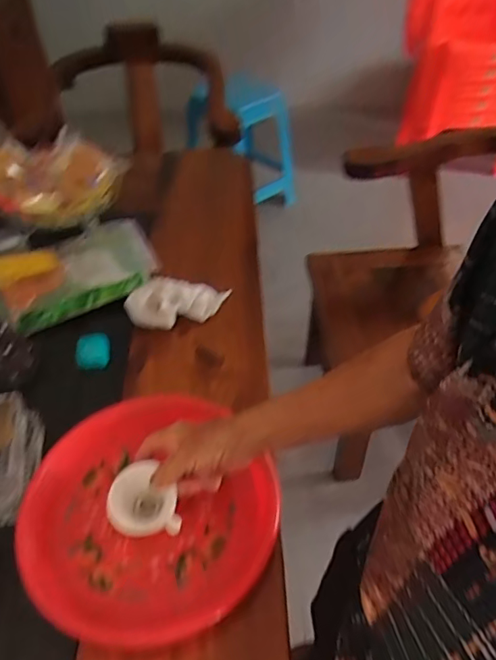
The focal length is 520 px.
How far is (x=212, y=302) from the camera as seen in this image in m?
0.746

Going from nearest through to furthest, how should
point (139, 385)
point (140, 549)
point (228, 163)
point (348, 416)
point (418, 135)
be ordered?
1. point (348, 416)
2. point (140, 549)
3. point (139, 385)
4. point (228, 163)
5. point (418, 135)

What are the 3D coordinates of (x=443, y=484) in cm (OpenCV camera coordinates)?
(9.8, 7.8, 26.2)

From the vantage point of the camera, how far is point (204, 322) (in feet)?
2.409

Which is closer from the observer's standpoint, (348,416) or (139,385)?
(348,416)

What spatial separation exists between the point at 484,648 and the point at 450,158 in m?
1.185

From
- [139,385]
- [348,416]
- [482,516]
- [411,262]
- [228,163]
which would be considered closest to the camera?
[482,516]

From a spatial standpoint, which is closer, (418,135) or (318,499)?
(318,499)

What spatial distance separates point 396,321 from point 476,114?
4.251 feet

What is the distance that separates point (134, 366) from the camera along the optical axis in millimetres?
703

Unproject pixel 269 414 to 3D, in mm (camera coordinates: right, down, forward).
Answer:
(20, 78, 481)

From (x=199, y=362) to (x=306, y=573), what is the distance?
2.317 feet

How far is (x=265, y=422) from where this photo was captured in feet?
1.577

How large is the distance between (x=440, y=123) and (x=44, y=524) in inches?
87.98

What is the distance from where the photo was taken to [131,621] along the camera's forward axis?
0.462 meters

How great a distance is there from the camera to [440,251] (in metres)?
1.410

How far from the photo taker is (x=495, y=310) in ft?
0.853

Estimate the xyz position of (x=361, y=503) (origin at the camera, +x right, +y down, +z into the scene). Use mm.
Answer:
(273, 416, 1250)

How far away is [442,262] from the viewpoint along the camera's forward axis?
1.432m

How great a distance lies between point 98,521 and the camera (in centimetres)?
53.9

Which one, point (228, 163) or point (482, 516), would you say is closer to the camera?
point (482, 516)

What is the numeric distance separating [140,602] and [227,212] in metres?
0.851

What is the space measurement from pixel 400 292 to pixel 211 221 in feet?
1.888
